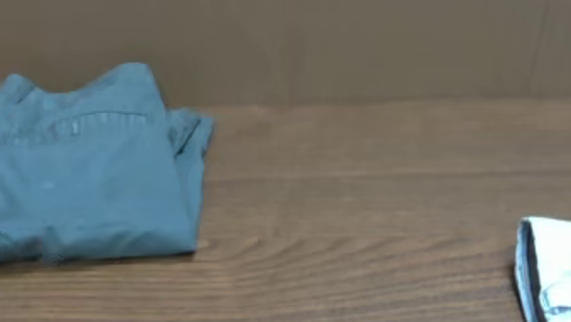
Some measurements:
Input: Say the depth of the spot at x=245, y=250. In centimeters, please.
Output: 39.1 centimeters
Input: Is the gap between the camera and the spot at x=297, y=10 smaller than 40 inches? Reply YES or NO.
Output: YES
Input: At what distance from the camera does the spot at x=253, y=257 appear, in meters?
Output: 0.383 meters
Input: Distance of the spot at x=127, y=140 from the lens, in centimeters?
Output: 46.1 centimeters
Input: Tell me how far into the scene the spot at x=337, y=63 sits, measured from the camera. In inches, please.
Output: 23.1 inches
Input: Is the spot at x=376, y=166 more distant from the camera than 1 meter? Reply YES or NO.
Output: NO
